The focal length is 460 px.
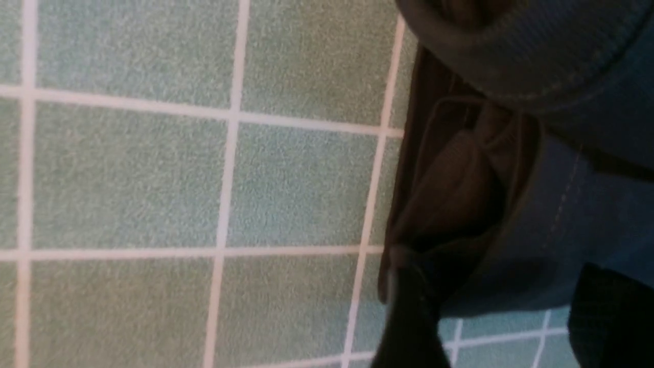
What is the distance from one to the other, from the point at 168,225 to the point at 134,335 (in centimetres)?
3.2

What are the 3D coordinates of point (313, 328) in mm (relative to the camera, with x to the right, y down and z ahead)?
(-5, 45, 150)

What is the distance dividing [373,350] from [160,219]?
0.282 feet

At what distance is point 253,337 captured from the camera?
142 mm

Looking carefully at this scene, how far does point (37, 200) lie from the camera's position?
112 millimetres

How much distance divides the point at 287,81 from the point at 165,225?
0.171ft

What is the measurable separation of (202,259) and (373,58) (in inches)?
3.07

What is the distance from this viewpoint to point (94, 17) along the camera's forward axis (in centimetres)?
11.0

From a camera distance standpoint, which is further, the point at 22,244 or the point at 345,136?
the point at 345,136

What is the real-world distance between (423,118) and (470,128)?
0.56 inches

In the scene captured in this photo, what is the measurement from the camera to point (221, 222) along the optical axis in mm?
131

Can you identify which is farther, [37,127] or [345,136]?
[345,136]

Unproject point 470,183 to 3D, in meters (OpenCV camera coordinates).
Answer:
(0.042, -0.002, 0.137)

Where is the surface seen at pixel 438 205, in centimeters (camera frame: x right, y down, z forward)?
(3.4, 0.5, 14.1)

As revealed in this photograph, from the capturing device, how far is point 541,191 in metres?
0.115

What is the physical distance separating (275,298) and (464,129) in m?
0.077

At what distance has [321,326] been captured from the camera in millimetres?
151

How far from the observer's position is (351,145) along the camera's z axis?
0.468 ft

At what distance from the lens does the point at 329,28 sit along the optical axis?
13.3 cm

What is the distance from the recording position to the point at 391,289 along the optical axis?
0.104 m

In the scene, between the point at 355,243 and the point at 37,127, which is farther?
the point at 355,243
